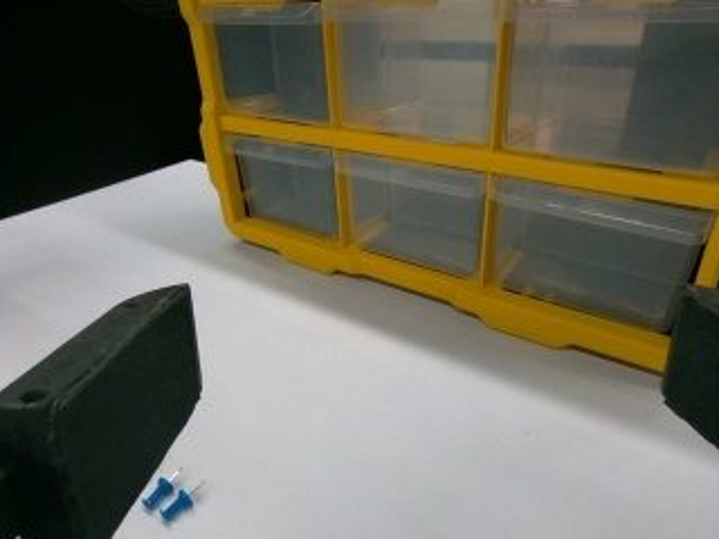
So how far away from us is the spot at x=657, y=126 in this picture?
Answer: 9.1 inches.
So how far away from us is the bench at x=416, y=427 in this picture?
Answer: 10.3 inches.
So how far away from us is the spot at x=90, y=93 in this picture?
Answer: 50.7 inches.
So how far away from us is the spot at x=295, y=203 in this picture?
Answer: 16.5 inches.
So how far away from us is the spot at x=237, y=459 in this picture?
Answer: 9.9 inches.
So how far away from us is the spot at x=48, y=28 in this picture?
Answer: 46.4 inches.
